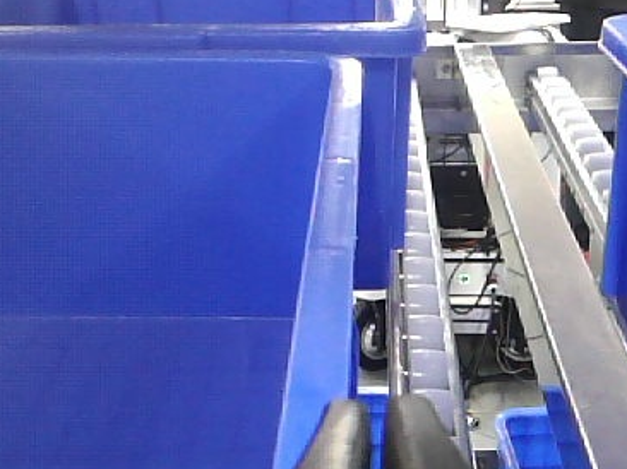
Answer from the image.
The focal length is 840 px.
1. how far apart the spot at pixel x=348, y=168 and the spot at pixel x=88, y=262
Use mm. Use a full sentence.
The Euclidean distance from the spot at pixel x=348, y=168 to the spot at pixel x=88, y=262 measures 222 millimetres.
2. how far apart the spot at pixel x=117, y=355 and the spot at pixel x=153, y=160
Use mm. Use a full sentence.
The Euclidean distance from the spot at pixel x=117, y=355 to the spot at pixel x=153, y=160 measures 108 millimetres.
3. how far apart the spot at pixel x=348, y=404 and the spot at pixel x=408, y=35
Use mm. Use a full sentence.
The Euclidean distance from the spot at pixel x=348, y=404 to the spot at pixel x=408, y=35 measures 361 millimetres.
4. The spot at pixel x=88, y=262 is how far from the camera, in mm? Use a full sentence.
The distance between the lens and the spot at pixel x=88, y=262 is 482 millimetres.
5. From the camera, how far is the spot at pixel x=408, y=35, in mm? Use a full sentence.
From the lens, the spot at pixel x=408, y=35 is about 443 millimetres away.
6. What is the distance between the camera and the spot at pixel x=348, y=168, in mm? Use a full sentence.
The spot at pixel x=348, y=168 sits 312 millimetres from the camera.
